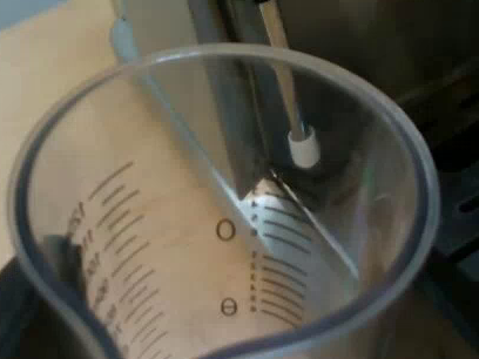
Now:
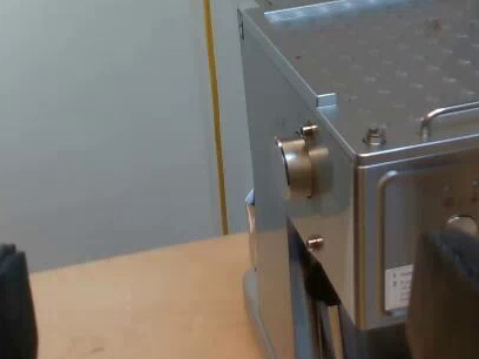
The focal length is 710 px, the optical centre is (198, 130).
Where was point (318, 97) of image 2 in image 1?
out of view
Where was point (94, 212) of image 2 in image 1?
out of view
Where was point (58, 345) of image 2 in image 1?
out of view
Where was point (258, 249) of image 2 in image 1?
out of view
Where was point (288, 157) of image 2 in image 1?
out of view
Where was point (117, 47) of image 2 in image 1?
out of view
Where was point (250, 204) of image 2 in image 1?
out of view
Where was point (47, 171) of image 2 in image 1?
out of view
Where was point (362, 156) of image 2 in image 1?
out of view
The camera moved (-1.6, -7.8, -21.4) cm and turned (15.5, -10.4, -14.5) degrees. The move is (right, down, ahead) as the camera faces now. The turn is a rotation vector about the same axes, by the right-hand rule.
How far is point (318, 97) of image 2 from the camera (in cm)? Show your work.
In image 1: out of view, so can't triangulate
Depth by eye ≈ 35.0 cm
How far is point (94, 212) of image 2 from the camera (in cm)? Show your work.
In image 1: out of view, so can't triangulate
Depth by eye ≈ 129.1 cm
